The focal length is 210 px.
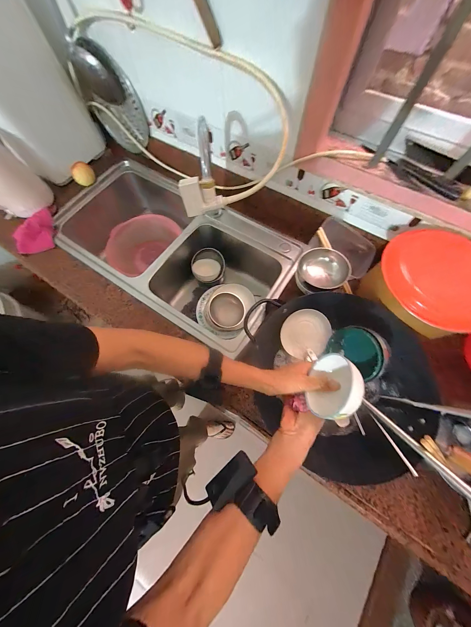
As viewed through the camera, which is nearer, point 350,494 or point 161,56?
point 350,494

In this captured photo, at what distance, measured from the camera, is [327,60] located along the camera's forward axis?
34.3cm

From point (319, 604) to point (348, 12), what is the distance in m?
1.989

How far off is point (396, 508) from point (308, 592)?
123.1 centimetres

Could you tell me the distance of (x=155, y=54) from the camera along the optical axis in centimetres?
51.6

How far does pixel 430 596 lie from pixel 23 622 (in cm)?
129.1

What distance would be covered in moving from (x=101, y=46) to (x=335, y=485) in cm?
124.5

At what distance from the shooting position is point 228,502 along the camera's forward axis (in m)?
0.288

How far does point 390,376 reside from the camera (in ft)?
1.649

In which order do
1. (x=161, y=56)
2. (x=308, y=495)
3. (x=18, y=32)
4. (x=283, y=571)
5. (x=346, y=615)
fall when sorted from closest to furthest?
(x=161, y=56), (x=18, y=32), (x=346, y=615), (x=283, y=571), (x=308, y=495)

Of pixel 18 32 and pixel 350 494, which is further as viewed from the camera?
pixel 18 32

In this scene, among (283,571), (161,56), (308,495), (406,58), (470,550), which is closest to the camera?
(470,550)

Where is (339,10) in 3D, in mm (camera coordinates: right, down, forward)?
(145, -421, 288)

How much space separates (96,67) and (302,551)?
2.356 metres

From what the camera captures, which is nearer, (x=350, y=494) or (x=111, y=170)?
(x=350, y=494)

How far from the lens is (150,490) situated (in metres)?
0.325

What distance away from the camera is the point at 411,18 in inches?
24.05

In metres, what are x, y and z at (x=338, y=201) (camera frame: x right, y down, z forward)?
(0.270, -0.293, 0.543)

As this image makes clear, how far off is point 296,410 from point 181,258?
63.7cm

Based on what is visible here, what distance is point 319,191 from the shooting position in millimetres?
550

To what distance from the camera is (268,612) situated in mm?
1074

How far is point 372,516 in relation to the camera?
16.53 inches

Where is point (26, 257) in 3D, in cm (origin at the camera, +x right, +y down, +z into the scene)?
(-64.5, -17.3, 64.0)
